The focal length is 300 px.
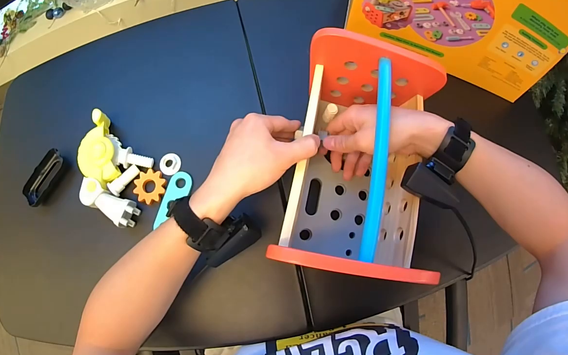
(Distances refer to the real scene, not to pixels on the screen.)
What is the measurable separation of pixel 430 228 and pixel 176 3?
131.0 cm

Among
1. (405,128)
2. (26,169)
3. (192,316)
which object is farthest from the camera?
(26,169)

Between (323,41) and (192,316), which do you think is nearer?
(323,41)

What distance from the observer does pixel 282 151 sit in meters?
0.300

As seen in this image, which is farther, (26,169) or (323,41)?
(26,169)

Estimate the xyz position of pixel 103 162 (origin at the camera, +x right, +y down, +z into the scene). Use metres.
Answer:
(-0.276, -0.019, 0.400)

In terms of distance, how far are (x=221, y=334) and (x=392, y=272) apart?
269 mm

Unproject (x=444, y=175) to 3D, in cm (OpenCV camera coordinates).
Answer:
(17.9, 0.1, 29.9)

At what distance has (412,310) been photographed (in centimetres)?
58.8

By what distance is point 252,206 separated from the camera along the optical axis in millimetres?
412

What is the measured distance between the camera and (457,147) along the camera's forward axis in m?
0.277

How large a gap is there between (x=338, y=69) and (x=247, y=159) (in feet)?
0.574

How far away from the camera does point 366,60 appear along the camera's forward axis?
331 mm

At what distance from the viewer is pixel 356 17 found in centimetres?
44.1

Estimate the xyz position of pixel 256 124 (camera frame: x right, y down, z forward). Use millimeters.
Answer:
(-29, -56, 312)

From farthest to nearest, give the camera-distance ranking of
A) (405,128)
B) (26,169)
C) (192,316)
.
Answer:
(26,169)
(192,316)
(405,128)

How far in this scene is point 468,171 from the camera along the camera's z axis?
28.3 cm

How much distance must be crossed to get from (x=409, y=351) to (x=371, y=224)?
0.495 ft

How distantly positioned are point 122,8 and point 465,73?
133.4 cm

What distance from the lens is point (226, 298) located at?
389mm

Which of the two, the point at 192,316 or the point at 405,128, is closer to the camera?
the point at 405,128

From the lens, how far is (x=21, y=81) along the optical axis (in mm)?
501

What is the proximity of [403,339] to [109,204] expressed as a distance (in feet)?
1.393
